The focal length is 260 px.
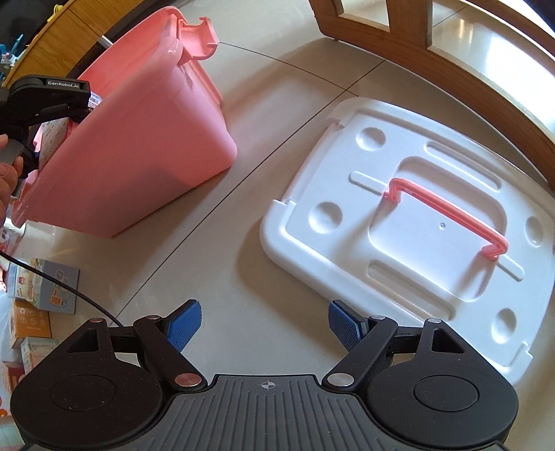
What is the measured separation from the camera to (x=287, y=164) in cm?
25.7

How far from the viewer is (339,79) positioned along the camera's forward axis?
263mm

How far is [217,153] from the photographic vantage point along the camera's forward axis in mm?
248

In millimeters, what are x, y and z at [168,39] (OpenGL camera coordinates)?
(-69, 146, -134)

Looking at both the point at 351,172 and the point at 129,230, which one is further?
the point at 129,230

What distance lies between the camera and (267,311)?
0.226 m

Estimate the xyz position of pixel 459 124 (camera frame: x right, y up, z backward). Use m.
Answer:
(0.206, 0.125, -0.194)

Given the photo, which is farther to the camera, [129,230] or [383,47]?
[129,230]

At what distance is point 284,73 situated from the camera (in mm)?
298

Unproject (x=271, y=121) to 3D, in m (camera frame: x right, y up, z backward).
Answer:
(0.008, 0.141, -0.280)

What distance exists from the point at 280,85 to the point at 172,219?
0.724 ft

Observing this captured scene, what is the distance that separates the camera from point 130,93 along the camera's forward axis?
136 mm

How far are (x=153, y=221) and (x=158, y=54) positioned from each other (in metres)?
0.218

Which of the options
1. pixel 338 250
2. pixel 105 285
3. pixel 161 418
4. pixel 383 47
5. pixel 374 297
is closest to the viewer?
pixel 161 418

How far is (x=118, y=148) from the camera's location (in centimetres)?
18.5

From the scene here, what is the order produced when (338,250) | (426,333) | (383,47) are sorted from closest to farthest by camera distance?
1. (426,333)
2. (338,250)
3. (383,47)

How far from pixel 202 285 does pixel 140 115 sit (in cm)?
17.2

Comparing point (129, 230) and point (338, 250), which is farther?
point (129, 230)

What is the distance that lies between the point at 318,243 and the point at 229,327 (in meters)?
0.114

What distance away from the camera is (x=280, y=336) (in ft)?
0.707

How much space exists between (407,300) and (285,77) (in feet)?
0.994

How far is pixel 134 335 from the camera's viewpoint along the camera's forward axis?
0.269 ft

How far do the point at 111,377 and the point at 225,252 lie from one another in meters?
0.207
